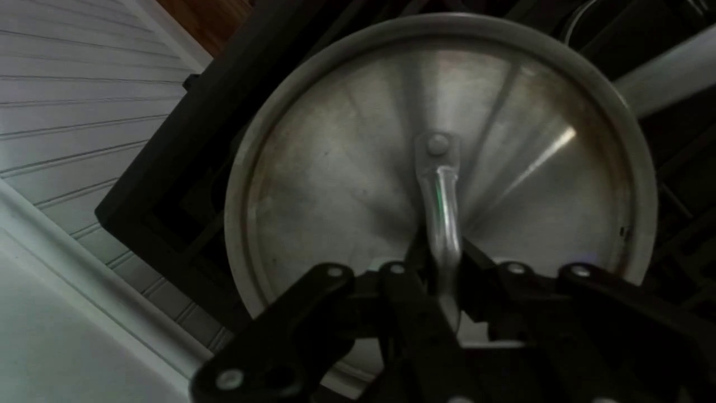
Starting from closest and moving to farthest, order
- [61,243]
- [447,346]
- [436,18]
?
1. [447,346]
2. [436,18]
3. [61,243]

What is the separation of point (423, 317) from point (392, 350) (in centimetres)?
1.7

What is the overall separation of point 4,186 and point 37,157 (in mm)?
74

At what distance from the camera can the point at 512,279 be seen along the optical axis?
0.120 m

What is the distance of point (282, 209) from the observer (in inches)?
8.14

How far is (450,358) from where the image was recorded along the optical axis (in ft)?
0.265

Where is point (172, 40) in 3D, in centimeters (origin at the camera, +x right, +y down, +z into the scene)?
(-50.7, -43.9, 110.5)

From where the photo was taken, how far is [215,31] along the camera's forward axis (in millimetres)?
1226

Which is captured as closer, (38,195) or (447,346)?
(447,346)

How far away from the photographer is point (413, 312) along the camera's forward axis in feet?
0.324

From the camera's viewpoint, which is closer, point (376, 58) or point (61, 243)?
point (376, 58)

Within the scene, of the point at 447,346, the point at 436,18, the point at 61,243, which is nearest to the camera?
the point at 447,346

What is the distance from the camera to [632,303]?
106 millimetres

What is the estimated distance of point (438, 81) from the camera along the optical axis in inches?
7.17

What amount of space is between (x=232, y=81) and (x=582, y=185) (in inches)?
9.14

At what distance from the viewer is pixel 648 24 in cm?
27.8

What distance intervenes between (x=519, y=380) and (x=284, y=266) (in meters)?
0.145

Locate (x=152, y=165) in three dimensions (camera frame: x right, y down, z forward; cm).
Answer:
(-15.8, -2.9, 31.3)

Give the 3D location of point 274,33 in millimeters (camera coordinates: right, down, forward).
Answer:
(-59, -116, 281)

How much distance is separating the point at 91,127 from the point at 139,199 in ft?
1.102

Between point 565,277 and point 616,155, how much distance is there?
8.9 centimetres

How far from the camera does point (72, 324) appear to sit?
0.362 metres
